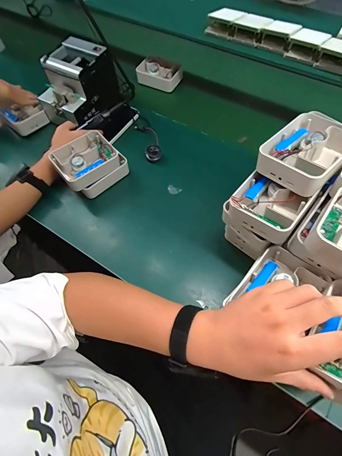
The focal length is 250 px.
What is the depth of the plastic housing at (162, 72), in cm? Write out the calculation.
Endpoints: (136, 66), (181, 80)
Actual size ≈ 14.7 cm
Size in the image = √((181 − 136)² + (80 − 66)²) = 47 px
Distance from the camera = focal length × actual size ÷ size in the image = 250 × 14.7 ÷ 47 = 78.2 cm
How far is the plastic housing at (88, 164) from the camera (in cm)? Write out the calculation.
Endpoints: (61, 177), (111, 145)
Actual size ≈ 13.6 cm
Size in the image = √((111 − 61)² + (177 − 145)²) = 59 px
Distance from the camera = focal length × actual size ÷ size in the image = 250 × 13.6 ÷ 59 = 57.6 cm
